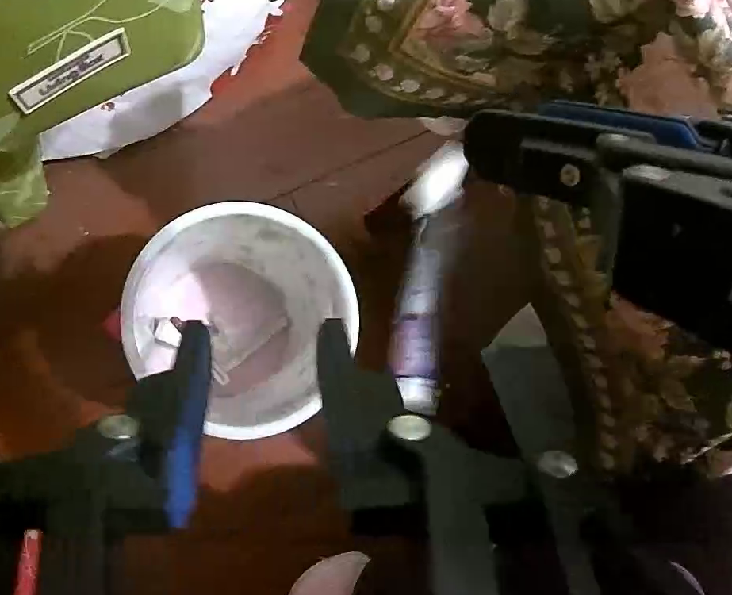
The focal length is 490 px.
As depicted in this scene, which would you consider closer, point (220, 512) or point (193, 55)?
point (193, 55)

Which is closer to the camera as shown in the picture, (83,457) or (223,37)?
(83,457)

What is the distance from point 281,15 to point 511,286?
52.2cm

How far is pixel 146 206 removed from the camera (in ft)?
1.743

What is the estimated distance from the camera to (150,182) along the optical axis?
535 mm

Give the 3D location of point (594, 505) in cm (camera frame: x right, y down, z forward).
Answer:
(3.9, 3.5, 6.9)

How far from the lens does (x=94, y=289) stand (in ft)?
1.641

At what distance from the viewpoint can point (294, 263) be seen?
1.452ft

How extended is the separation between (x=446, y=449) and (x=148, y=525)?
4.9 cm

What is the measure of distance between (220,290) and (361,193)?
23.2 cm

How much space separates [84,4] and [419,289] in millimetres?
542

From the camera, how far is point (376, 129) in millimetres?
657

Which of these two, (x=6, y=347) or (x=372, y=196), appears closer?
(x=6, y=347)

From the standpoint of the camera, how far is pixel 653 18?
19.1 cm

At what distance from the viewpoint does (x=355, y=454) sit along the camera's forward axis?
0.081m

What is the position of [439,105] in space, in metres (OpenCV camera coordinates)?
(0.052, -0.123, 0.302)

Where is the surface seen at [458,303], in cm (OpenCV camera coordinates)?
(12.7, 1.0, 66.1)

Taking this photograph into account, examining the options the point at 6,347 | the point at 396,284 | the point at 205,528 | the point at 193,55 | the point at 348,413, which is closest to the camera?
the point at 348,413

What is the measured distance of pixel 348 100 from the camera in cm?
30.5

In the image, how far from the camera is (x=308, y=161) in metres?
0.615

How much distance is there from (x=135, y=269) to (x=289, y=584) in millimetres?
458

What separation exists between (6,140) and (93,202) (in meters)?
0.360

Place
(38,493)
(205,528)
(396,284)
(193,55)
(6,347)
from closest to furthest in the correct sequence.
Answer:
(38,493), (193,55), (6,347), (205,528), (396,284)
